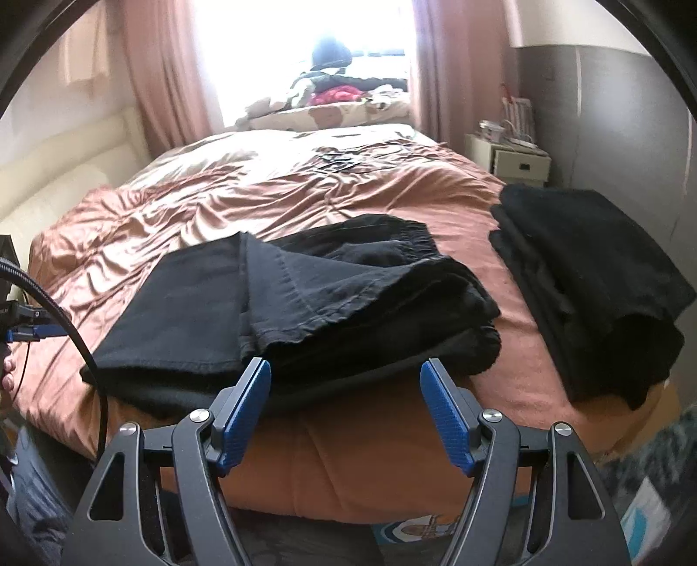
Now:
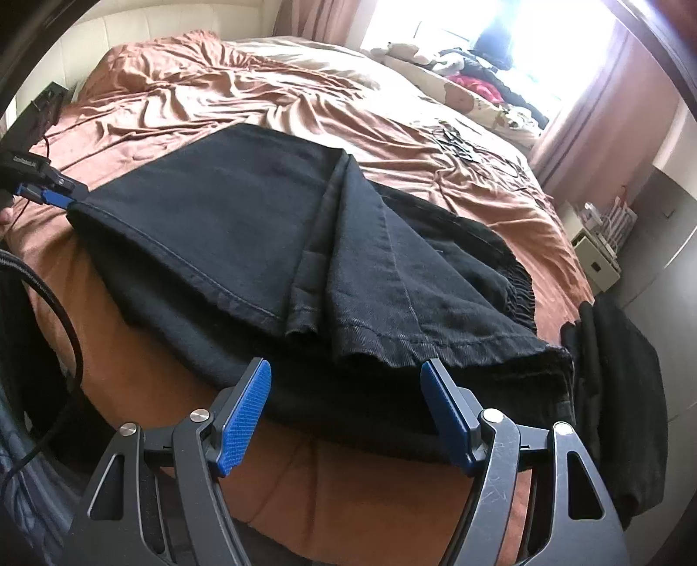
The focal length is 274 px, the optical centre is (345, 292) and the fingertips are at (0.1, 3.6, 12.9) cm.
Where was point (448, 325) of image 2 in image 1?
[336, 301]
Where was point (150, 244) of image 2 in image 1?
[147, 363]
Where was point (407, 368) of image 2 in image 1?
[307, 338]
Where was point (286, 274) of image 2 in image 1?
[235, 333]
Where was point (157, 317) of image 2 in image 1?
[172, 398]
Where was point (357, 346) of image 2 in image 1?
[267, 342]
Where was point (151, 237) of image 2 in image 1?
[146, 358]
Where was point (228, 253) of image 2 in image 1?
[195, 343]
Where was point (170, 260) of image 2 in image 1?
[163, 364]
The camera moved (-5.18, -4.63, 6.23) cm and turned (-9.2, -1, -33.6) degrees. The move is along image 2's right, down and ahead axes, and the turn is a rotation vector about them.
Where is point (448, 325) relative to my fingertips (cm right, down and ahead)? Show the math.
Match in image 1: (336, 301)
Lens distortion: too large to triangulate
Depth ≈ 15.6 cm
Right of the camera ≈ 6.3 cm
Down from the camera ≈ 2.0 cm
Offset = (right, down, depth) - fingertips = (6.3, 2.0, 15.6) - (0.1, 3.6, 12.9) = (6.2, -1.6, 2.7) cm
Is that point where the fingertips would close? no
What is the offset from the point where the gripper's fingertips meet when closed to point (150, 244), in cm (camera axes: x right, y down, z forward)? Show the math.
Match in image 1: (147, 363)
Lens distortion: too large to triangulate
Depth ≈ 14.7 cm
Right of the camera ≈ -13.1 cm
Down from the camera ≈ -3.2 cm
Offset = (right, down, depth) - fingertips = (-13.1, -3.2, 14.7) - (0.1, 3.6, 12.9) = (-13.2, -6.8, 1.8) cm
Is that point where the fingertips would close? no
